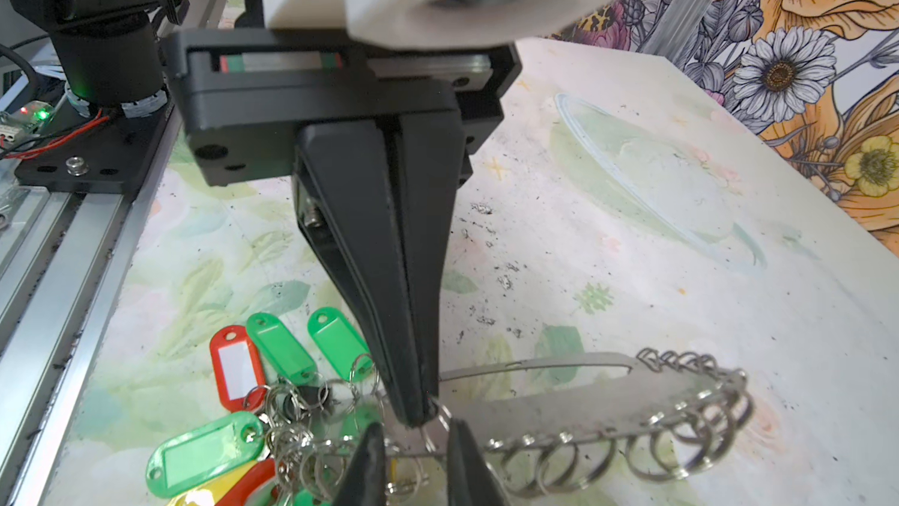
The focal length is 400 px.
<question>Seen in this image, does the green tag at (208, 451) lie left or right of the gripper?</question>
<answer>Left</answer>
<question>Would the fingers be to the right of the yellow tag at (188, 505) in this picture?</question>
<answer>Yep</answer>
